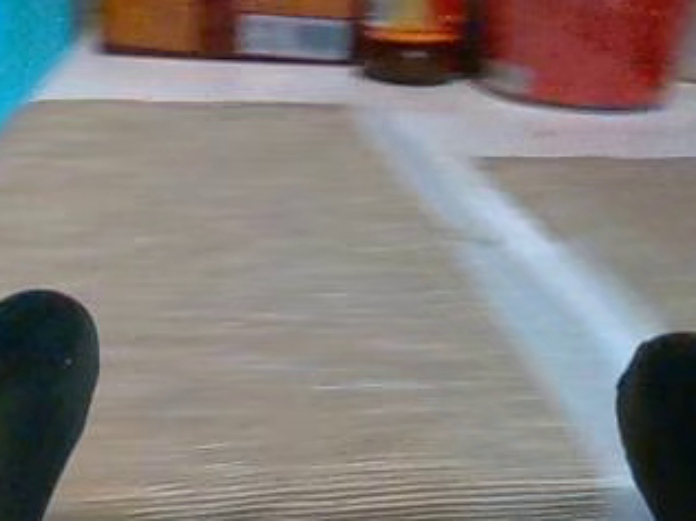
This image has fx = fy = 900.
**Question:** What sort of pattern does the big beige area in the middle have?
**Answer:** It has fine streaky lines running across it from side to side.

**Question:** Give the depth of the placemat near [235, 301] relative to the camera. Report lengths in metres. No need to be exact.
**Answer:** 0.25 metres

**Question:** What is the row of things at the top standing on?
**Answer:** A white surface

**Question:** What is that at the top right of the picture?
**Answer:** It's a red, rounded container, blurry and cut off by the top of the picture.

